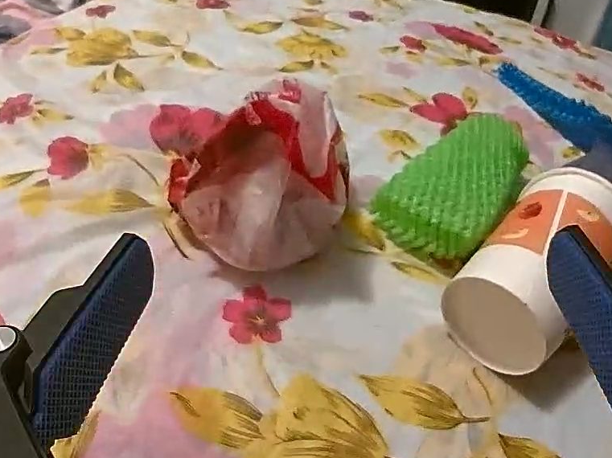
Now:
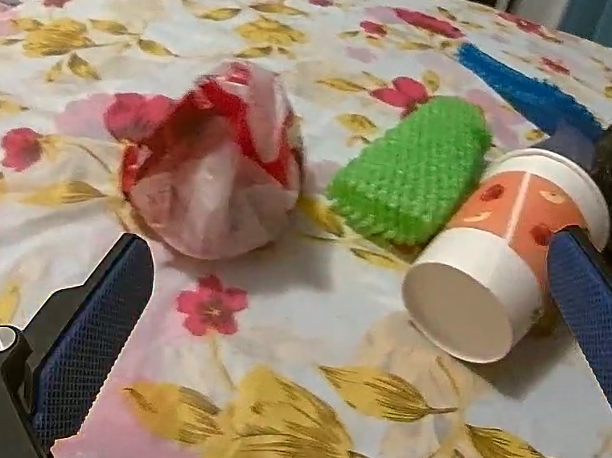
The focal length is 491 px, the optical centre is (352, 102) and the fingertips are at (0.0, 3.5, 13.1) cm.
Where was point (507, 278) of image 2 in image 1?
[543, 294]
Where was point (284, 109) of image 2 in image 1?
[332, 126]
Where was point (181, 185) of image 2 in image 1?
[230, 198]
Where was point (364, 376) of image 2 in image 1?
[402, 385]
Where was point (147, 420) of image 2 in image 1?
[191, 424]
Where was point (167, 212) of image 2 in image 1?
[216, 224]
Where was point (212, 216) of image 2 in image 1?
[261, 229]
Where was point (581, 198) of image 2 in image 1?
out of view
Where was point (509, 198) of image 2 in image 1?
[547, 216]
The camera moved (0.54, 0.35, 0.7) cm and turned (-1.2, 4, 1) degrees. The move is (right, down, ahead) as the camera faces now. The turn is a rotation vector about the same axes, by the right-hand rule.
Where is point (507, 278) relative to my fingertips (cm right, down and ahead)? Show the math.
Same point in image 1: (543, 294)
Lens distortion: too large to triangulate
Depth ≈ 16.4 cm
Right of the camera ≈ 5.6 cm
Down from the camera ≈ 6.4 cm
From the fingertips = (right, down, depth) − fingertips = (5.6, 6.4, 16.4) − (0.0, 3.5, 13.1) = (5.6, 2.9, 3.3) cm
Would the fingertips close on that exact spot? no
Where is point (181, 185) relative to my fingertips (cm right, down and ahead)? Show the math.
Same point in image 1: (230, 198)
Lens distortion: too large to triangulate
Depth ≈ 18.7 cm
Right of the camera ≈ -6.9 cm
Down from the camera ≈ 3.3 cm
From the fingertips = (right, down, depth) − fingertips = (-6.9, 3.3, 18.7) − (0.0, 3.5, 13.1) = (-6.9, -0.2, 5.6) cm
Would the fingertips close on that exact spot? no
